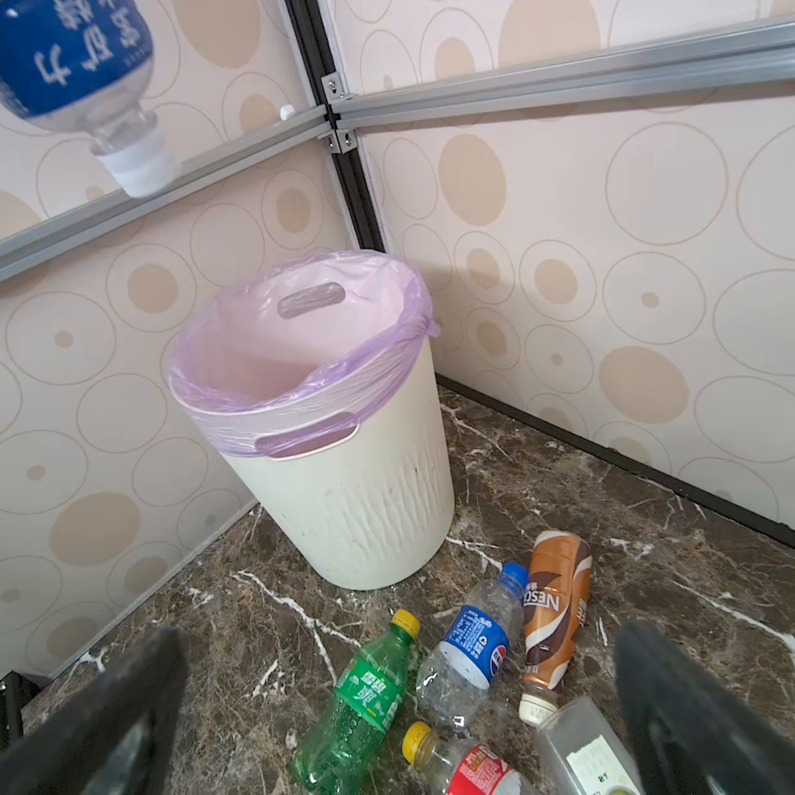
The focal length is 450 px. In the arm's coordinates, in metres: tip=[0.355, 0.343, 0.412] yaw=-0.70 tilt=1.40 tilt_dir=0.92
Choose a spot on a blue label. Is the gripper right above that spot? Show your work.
Blue label: pixel (59, 61)
Where the gripper would land: below the picture
Offset right in the picture ≈ -0.097 m
Offset up in the picture ≈ 0.154 m
Picture right, in the arm's axes = (cos(yaw), sin(yaw)) = (cos(-0.70), sin(-0.70)) = (0.765, -0.644)
Picture up, in the arm's axes = (-sin(yaw), cos(yaw)) = (0.644, 0.765)
Move = offset right × picture right + offset up × picture up = -0.097 × (0.765, -0.644) + 0.154 × (0.644, 0.765) = (0.025, 0.180) m
Target = tip + move = (0.355, 0.343) + (0.025, 0.180) = (0.380, 0.523) m
Length of the move = √(0.025² + 0.180²) = 0.182 m
Lined up (within 0.02 m)? 0.182 ≥ 0.02, so no
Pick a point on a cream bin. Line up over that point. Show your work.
Cream bin: pixel (349, 495)
Where the gripper would land: below the picture
Offset right in the picture ≈ -0.099 m
Offset up in the picture ≈ 0.241 m
Picture right, in the arm's axes = (cos(yaw), sin(yaw)) = (cos(-0.70), sin(-0.70)) = (0.765, -0.644)
Picture up, in the arm's axes = (-sin(yaw), cos(yaw)) = (0.644, 0.765)
Move = offset right × picture right + offset up × picture up = -0.099 × (0.765, -0.644) + 0.241 × (0.644, 0.765) = (0.079, 0.248) m
Target = tip + move = (0.355, 0.343) + (0.079, 0.248) = (0.434, 0.591) m
Length of the move = √(0.079² + 0.248²) = 0.260 m
Already lined up (within 0.02 m)? 0.260 ≥ 0.02, so no
